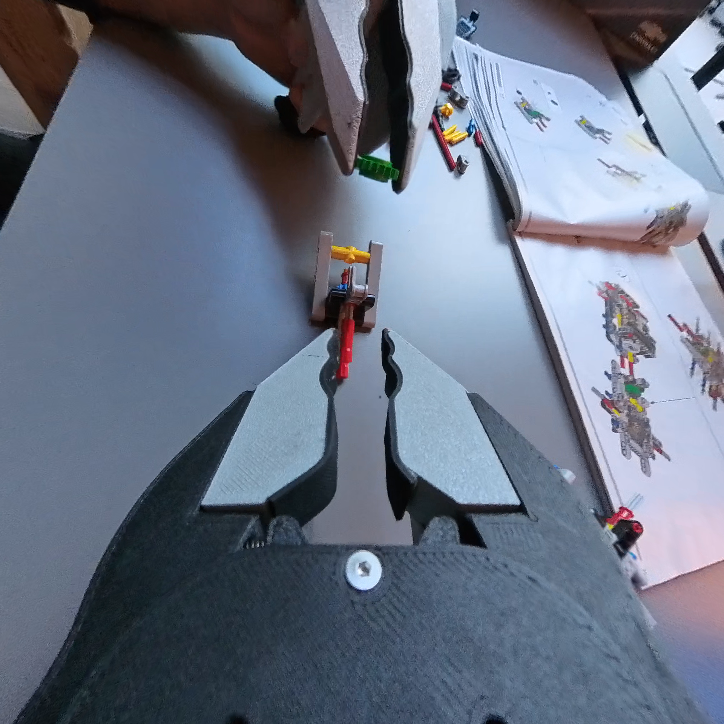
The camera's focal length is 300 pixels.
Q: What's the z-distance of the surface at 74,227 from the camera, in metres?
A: Roughly 0.171 m.
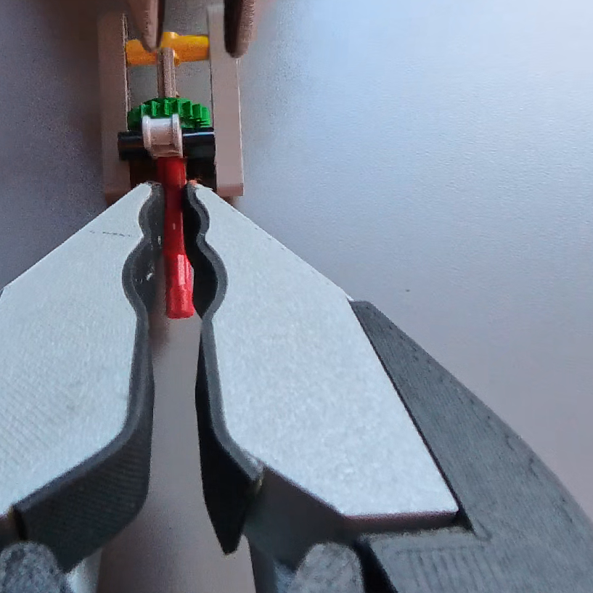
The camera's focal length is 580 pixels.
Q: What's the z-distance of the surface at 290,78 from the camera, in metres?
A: Roughly 0.187 m.
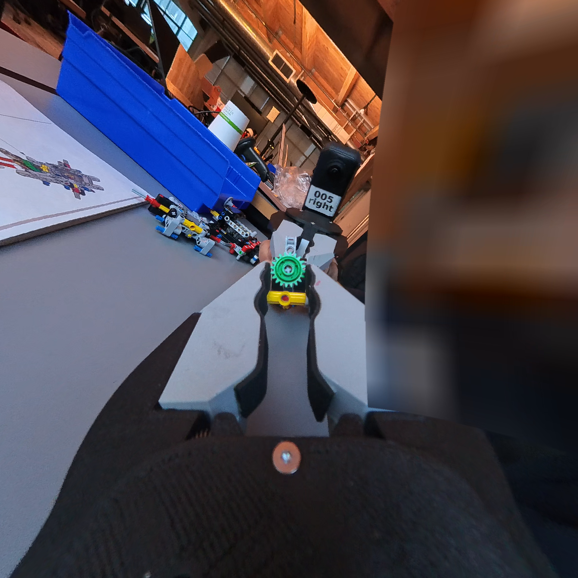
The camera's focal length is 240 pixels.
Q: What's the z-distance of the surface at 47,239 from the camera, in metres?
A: Roughly 0.168 m.
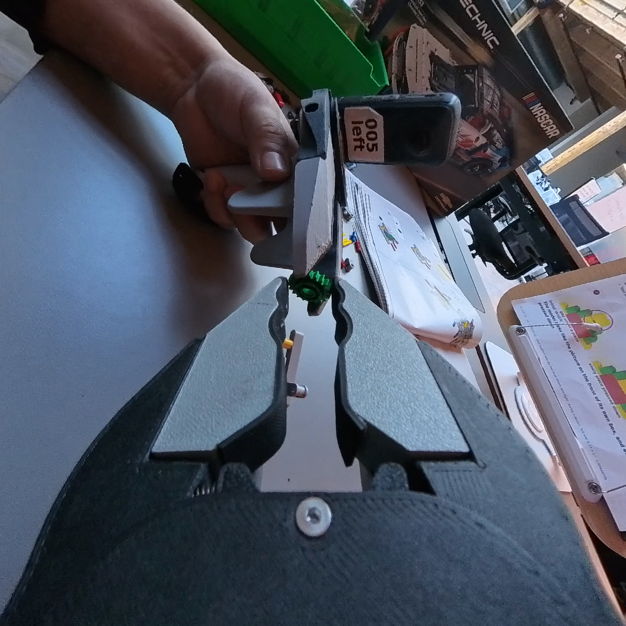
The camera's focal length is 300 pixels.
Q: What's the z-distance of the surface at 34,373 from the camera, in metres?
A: Roughly 0.137 m.
